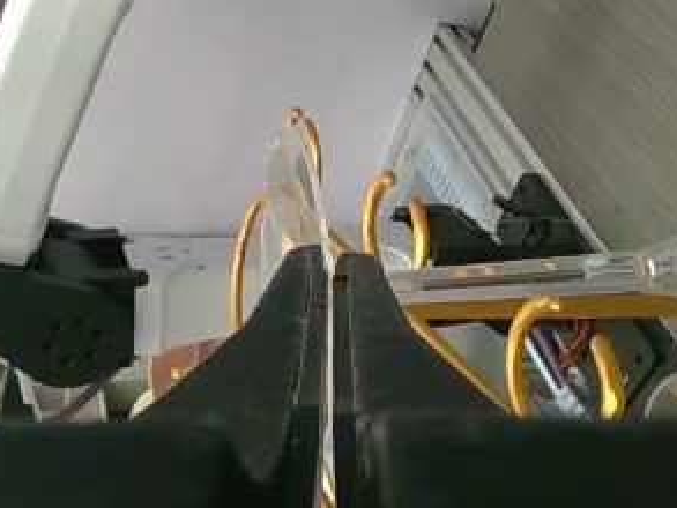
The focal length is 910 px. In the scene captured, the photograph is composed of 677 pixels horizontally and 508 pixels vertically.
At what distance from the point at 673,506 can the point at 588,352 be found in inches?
25.54

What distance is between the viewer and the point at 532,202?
727 millimetres

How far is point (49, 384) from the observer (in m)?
0.518

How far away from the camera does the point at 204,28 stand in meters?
0.795

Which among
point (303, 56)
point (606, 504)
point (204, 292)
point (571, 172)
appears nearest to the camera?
point (606, 504)

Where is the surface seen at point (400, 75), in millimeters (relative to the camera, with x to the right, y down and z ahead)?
(63, -180, 899)

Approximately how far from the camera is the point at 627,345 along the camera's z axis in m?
0.633

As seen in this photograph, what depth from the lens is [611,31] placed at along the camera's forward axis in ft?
2.140

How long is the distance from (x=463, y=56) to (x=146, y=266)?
1.376 ft

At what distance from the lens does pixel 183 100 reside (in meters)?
0.842

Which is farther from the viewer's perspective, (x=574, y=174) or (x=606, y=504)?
(x=574, y=174)

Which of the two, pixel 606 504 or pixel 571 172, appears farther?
pixel 571 172

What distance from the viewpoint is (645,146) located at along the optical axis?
623 mm

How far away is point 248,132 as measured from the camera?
0.892m

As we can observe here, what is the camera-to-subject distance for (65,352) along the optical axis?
0.513 metres

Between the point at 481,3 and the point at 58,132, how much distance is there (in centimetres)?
51.7

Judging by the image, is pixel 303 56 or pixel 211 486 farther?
pixel 303 56

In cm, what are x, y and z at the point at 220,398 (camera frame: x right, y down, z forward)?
(-1.1, 1.3, 8.6)

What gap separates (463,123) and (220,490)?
32.02 inches

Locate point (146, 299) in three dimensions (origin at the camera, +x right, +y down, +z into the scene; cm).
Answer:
(-11.1, 2.5, 53.3)

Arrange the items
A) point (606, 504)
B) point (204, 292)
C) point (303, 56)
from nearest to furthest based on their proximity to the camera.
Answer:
1. point (606, 504)
2. point (204, 292)
3. point (303, 56)

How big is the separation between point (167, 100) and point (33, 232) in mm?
375

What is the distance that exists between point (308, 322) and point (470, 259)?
502mm
